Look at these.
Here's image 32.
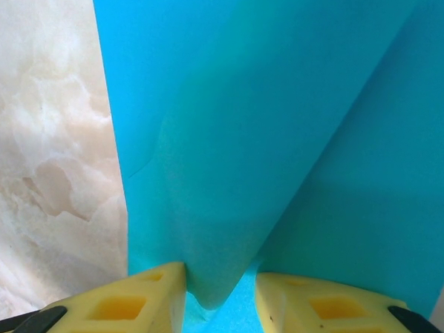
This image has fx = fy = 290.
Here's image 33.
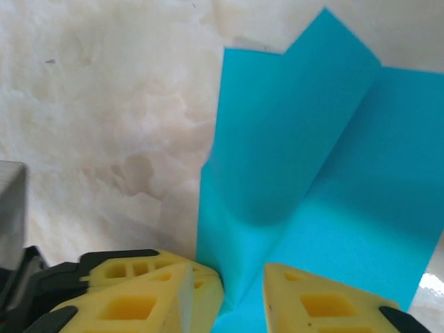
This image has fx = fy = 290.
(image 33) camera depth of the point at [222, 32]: 12.3 cm
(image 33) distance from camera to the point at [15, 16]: 21.7 cm
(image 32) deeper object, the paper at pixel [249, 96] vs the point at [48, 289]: The point at [48, 289]
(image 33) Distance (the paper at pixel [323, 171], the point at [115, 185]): 13.7 cm
